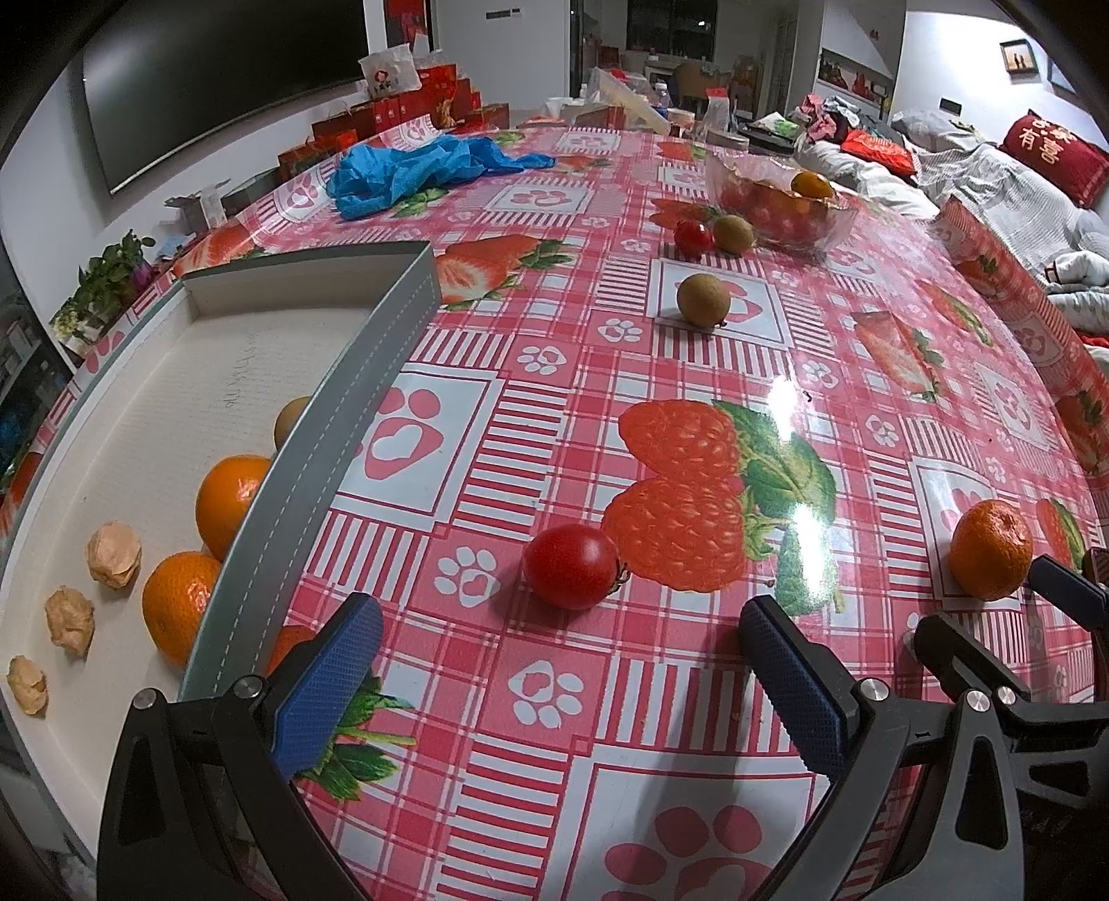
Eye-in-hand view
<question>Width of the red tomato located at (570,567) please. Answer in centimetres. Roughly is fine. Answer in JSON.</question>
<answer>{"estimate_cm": 2}</answer>
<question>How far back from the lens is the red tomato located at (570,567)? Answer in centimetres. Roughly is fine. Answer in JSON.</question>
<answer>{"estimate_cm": 10}</answer>
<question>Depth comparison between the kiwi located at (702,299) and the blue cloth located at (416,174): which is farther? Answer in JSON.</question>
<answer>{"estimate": "blue cloth"}</answer>
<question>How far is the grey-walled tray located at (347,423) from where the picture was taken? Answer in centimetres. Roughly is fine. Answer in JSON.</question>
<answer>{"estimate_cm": 13}</answer>
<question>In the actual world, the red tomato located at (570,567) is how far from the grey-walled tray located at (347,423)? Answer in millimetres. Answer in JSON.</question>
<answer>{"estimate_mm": 92}</answer>
